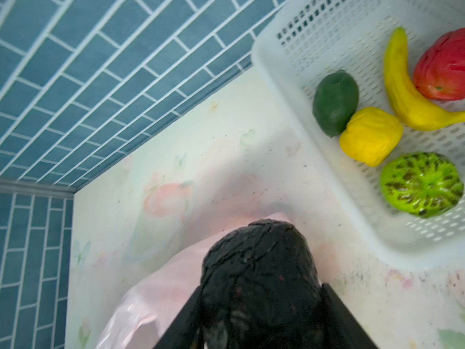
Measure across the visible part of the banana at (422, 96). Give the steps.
True span ≈ 12.4 cm
Opposite edges: (384, 55), (448, 125)
Apparent span = √((448 − 384)² + (125 − 55)²) = 95 px
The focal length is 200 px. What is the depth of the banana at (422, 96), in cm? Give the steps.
Distance from the camera = focal length × true span ÷ apparent span = 200 × 12.4 ÷ 95 = 26.1 cm
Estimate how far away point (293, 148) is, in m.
0.36
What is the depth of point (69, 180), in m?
0.69
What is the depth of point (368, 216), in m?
0.21
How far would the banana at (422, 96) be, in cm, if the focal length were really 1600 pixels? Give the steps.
Distance from the camera = focal length × true span ÷ apparent span = 1600 × 12.4 ÷ 95 = 208.8 cm
